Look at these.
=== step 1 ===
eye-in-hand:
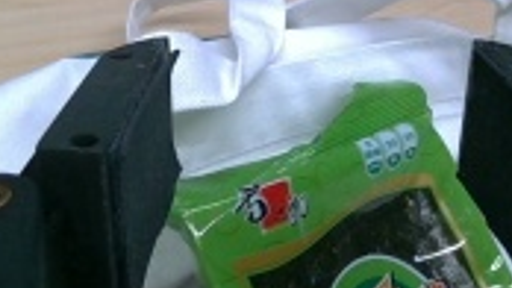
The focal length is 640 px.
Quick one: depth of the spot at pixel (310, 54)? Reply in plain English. Looks like 0.224 meters.
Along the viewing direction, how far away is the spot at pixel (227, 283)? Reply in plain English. Maybe 0.152 meters.
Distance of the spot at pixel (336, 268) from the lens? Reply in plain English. Its depth is about 0.175 meters.
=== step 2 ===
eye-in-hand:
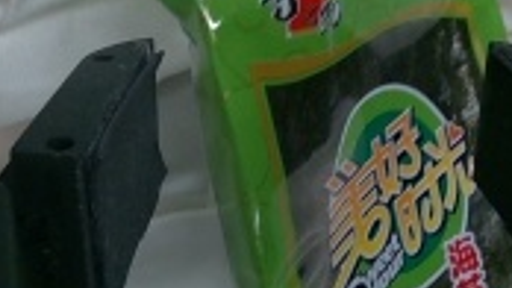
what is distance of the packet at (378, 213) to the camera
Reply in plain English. 0.150 meters or so.
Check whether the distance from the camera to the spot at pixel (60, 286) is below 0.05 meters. no
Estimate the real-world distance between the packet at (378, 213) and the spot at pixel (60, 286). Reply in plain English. Roughly 0.087 meters in a straight line.
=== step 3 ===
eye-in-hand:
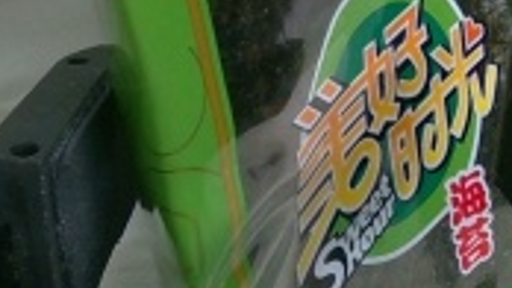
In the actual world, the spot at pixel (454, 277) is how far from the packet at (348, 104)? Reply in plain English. Straight line: 0.048 meters.
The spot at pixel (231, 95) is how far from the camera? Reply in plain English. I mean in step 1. The spot at pixel (231, 95) sits about 0.177 meters away.
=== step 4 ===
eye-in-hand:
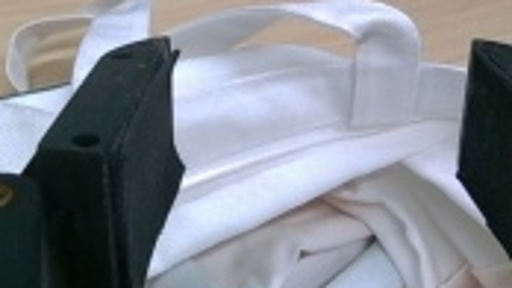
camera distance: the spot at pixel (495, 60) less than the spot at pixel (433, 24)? yes
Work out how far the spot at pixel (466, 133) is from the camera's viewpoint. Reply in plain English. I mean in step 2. Roughly 0.169 meters.
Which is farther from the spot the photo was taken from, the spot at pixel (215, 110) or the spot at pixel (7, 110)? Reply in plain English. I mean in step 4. I'd go with the spot at pixel (215, 110).
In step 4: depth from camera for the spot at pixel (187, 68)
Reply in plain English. I'd estimate 0.236 meters.
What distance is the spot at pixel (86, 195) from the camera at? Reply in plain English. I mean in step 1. Roughly 0.078 meters from the viewpoint.
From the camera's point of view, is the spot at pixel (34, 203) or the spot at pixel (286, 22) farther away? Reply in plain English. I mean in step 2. Looks like the spot at pixel (286, 22).
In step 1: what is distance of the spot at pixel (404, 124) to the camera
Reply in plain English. Looks like 0.201 meters.
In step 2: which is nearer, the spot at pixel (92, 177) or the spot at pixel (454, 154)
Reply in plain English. I'd say the spot at pixel (92, 177).
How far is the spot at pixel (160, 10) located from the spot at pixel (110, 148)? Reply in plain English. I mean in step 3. Just about 0.026 meters.
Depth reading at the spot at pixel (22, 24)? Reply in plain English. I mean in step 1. Roughly 0.335 meters from the viewpoint.
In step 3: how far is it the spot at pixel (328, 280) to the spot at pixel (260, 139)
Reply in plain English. Just about 0.031 meters.
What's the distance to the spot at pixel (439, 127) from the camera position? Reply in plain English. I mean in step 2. 0.163 meters or so.
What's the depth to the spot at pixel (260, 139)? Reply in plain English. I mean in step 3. 0.084 meters or so.
